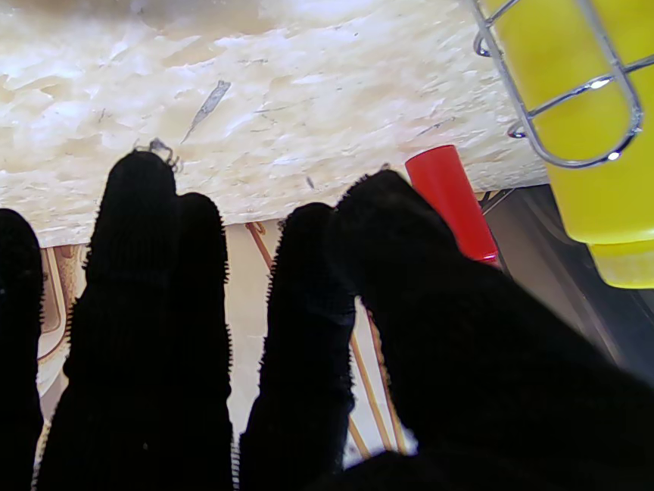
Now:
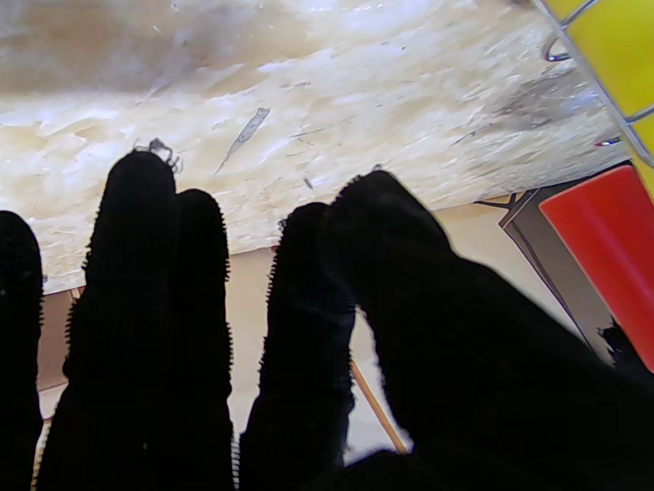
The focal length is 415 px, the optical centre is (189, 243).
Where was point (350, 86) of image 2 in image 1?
[307, 67]
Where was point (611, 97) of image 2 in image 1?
[517, 92]
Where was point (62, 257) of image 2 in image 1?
[36, 213]
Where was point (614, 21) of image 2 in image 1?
[525, 22]
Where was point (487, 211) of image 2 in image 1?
hidden
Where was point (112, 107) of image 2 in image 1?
[75, 67]
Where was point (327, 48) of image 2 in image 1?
[280, 27]
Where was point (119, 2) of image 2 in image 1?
out of view
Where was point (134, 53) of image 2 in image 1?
[93, 16]
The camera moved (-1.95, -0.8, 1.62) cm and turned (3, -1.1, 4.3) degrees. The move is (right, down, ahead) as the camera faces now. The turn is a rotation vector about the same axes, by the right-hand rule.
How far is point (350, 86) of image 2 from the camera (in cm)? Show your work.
Same point in image 1: (307, 67)
Lens distortion: small
Without the rotation = (307, 67) rotated by (-3, 1.1, -4.3) degrees = (301, 83)
Disparity in x = 301 − 350 = -49 px
Pixels from centre = 301 − 189 = 112 px
Depth = (focal length × move right − pixels from centre × move ahead) ÷ disparity = (415 × (-1.95) − 112 × 1.62) ÷ (-49) = (-809.25 − 181.44) ÷ (-49) = -990.69 ÷ (-49) = 20.2 cm
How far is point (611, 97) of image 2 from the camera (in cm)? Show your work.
Same point in image 1: (517, 92)
Lens distortion: too large to triangulate
Depth ≈ 13.2 cm
